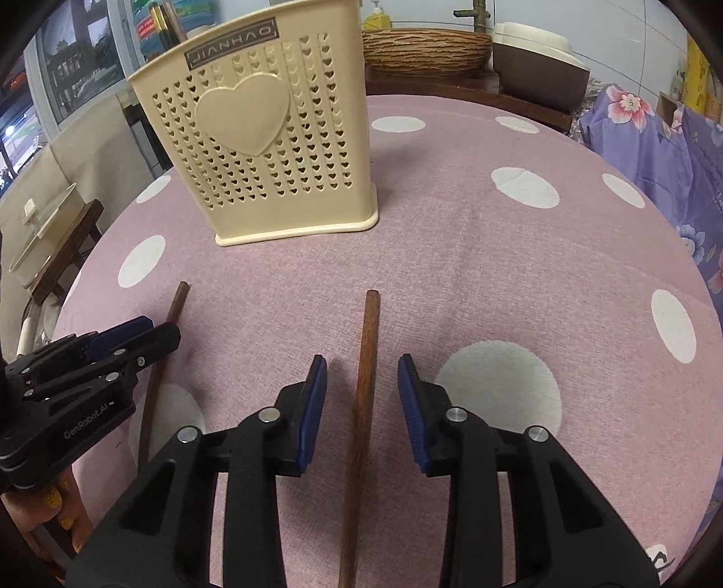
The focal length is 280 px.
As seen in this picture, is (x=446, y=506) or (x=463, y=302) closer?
(x=446, y=506)

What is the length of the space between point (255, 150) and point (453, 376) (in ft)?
0.537

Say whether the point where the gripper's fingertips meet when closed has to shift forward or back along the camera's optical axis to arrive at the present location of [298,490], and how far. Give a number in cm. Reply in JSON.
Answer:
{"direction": "back", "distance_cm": 3.0}

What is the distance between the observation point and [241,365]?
14.0 cm

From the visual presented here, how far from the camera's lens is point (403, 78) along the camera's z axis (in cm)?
53.5

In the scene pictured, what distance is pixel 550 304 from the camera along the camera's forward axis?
0.141m

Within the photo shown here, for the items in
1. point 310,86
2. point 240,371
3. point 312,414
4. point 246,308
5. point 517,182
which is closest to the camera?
point 312,414

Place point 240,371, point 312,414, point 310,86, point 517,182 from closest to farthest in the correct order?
point 312,414 < point 310,86 < point 240,371 < point 517,182

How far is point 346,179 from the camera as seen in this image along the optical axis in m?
0.161

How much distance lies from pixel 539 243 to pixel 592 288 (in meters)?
0.052

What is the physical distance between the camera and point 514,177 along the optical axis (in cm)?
22.2

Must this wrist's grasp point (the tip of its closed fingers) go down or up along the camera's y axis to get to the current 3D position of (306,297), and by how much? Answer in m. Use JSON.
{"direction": "up", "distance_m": 0.033}

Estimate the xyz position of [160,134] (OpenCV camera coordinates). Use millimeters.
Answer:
(-126, -98, 118)

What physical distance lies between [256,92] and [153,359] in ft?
0.502

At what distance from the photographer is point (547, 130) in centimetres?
30.5

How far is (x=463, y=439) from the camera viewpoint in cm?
6.5

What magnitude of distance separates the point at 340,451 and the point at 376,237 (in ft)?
0.444

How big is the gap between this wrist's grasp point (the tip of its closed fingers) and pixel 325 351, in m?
0.024

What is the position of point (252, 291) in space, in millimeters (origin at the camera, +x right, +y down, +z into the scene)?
(-72, 0, 171)

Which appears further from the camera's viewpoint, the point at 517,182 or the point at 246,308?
the point at 517,182

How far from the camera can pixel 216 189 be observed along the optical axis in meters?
0.162

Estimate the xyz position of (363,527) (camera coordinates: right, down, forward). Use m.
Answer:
(0.000, 0.101, 0.087)

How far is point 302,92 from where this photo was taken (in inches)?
4.42

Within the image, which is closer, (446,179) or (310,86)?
(310,86)

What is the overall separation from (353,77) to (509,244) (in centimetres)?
14.5

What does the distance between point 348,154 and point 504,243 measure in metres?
0.119

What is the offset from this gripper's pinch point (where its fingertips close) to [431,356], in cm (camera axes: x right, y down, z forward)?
(3.3, -0.4, 0.4)
